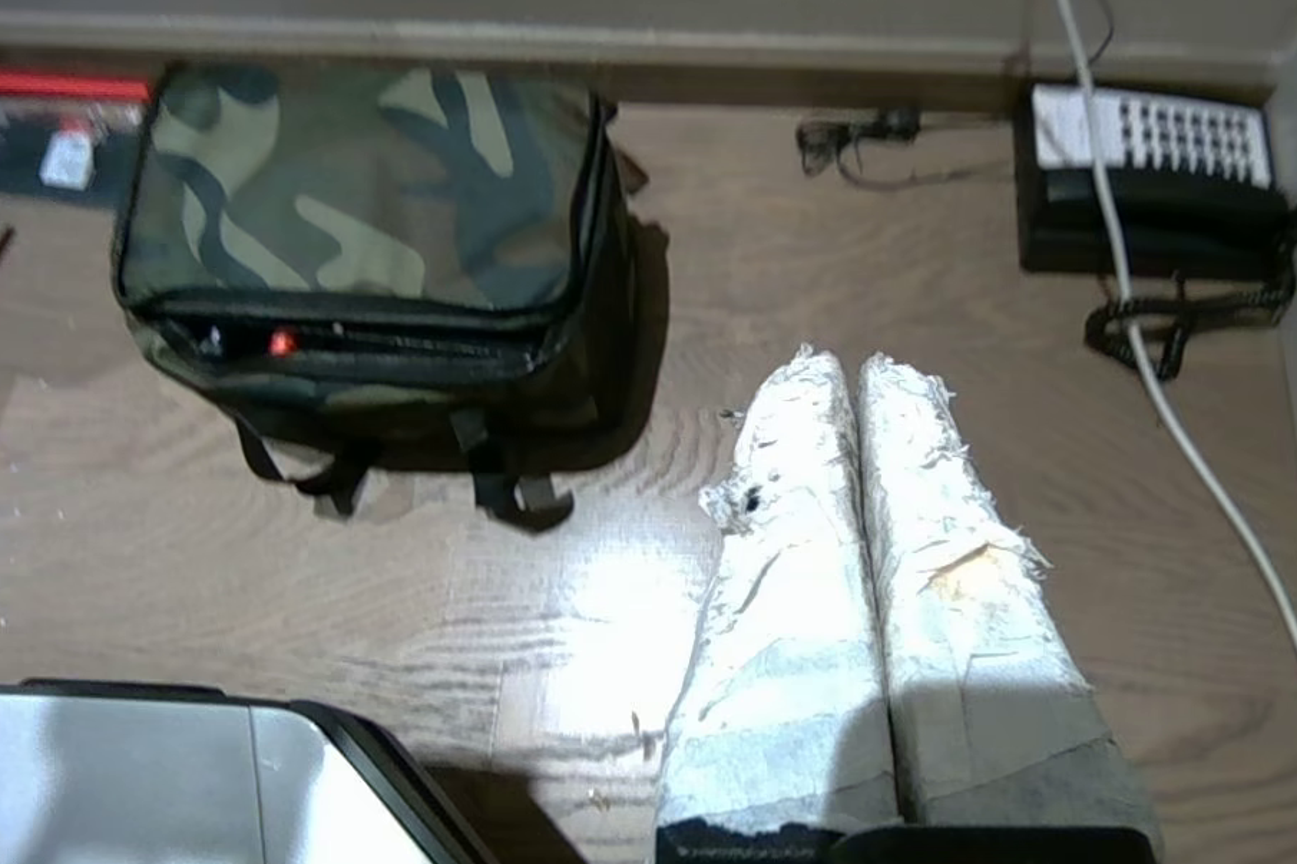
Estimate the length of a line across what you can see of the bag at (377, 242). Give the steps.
Real size ~ 30.7 cm
Endpoints: (360, 480), (391, 66)
Apparent size = sqrt((391 - 360)**2 + (480 - 66)**2) = 415 px
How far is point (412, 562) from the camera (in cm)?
69.8
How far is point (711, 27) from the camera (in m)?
0.767
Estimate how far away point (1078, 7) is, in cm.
73.1
